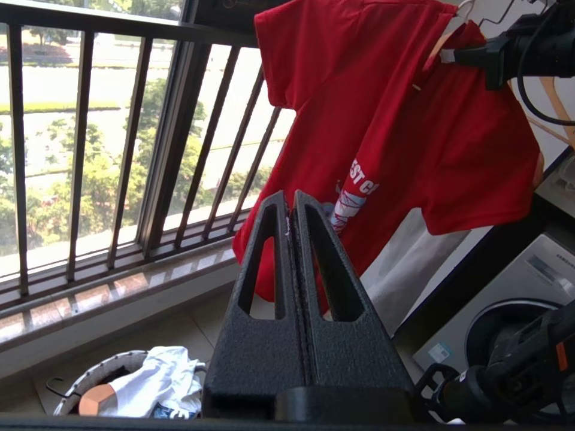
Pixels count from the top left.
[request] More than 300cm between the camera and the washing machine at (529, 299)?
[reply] No.
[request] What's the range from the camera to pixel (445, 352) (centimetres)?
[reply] 161.5cm.
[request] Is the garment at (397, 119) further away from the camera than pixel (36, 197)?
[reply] No.
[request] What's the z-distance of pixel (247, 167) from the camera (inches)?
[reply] 56.3in.
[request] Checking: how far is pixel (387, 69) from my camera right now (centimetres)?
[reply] 62.6cm.
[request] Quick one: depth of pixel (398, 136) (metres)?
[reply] 0.650m.
